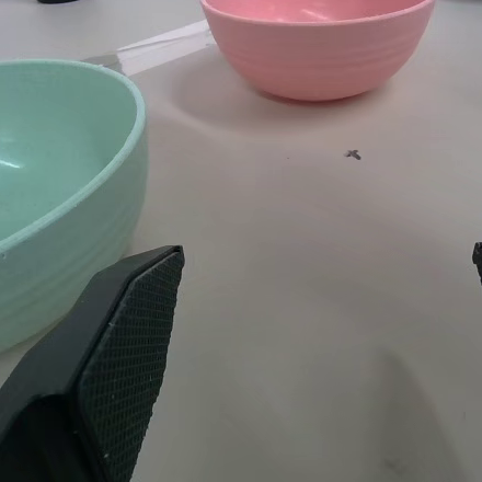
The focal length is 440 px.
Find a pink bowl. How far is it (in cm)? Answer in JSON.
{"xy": [310, 32], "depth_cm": 20.5}
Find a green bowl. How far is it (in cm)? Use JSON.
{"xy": [43, 139], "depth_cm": 19.9}
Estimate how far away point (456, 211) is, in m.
0.180
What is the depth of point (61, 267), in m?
0.113
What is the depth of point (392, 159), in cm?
21.1
